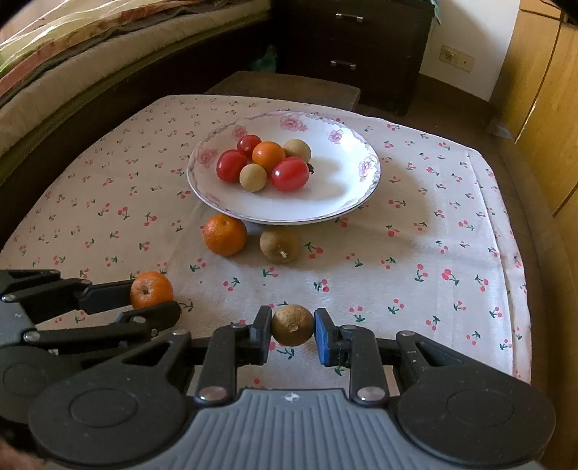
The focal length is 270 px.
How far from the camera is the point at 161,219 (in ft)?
0.772

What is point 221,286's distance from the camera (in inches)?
7.90

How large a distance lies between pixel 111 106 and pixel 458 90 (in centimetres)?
139.7

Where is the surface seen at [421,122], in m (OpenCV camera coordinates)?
(0.511, -0.513, 0.906)

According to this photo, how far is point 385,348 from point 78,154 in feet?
1.534

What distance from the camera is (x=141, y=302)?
159 mm

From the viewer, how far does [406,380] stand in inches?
2.76

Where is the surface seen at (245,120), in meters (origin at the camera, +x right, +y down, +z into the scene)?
(-0.057, -0.153, 0.289)

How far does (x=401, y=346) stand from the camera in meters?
0.082

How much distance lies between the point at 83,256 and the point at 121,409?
0.767 feet

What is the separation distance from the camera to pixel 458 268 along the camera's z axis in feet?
0.706

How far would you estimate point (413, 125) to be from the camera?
87.9cm

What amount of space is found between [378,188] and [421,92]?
1.180 metres

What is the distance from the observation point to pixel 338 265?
0.215 m

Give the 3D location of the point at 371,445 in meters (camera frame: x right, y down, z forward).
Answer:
(0.015, 0.038, 0.041)

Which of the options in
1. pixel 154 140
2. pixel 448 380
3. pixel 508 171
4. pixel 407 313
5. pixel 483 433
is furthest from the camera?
pixel 508 171

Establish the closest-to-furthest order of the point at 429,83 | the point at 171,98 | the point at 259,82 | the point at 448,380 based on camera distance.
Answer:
1. the point at 448,380
2. the point at 171,98
3. the point at 259,82
4. the point at 429,83

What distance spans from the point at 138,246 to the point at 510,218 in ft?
3.084

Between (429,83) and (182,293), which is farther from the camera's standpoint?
(429,83)

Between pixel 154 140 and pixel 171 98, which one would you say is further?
pixel 171 98

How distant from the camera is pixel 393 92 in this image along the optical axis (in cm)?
83.1

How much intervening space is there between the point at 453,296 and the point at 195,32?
69.5 centimetres

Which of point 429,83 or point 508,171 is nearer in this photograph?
point 508,171
